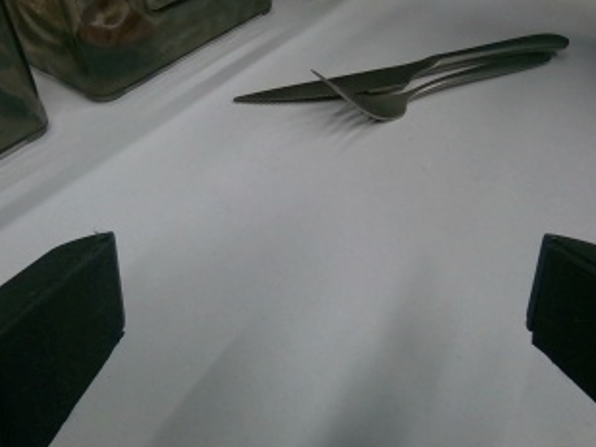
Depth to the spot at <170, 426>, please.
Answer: 4.6 inches
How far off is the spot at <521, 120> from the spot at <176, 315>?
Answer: 8.2 inches
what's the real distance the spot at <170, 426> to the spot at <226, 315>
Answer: 1.5 inches
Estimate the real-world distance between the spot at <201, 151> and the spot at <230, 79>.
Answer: 2.3 inches
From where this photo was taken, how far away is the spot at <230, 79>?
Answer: 8.8 inches
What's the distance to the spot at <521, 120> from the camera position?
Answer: 9.2 inches
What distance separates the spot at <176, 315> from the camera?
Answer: 5.4 inches
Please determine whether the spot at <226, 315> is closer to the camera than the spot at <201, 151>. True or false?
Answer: true
